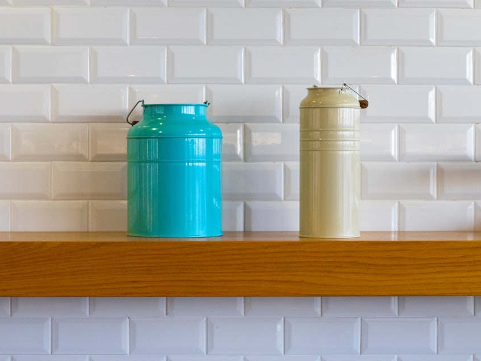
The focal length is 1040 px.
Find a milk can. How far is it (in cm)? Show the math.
Location: (329, 162)
Endpoints: (328, 237), (330, 88)
Size in pixels = √((330 - 328)² + (237 - 88)²) = 149 px
Real size ≈ 27.1 cm
Distance = focal length · real size / size in pixels = 1040 · 27.1 / 149 = 189.2 cm
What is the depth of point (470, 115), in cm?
209.7
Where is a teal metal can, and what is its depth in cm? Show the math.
Location: (173, 173)
Endpoints: (173, 103), (173, 236)
Size in pixels = 236 - 103 = 133 px
Real size ≈ 24.3 cm
Distance = focal length · real size / size in pixels = 1040 · 24.3 / 133 = 190.0 cm
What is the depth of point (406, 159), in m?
2.097
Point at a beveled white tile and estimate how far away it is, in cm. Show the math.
Location: (282, 306)
Endpoints: (245, 306), (319, 306)
Size in pixels = 319 - 245 = 74 px
Real size ≈ 15.0 cm
Distance = focal length · real size / size in pixels = 1040 · 15.0 / 74 = 210.8 cm
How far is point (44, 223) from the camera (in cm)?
207.8
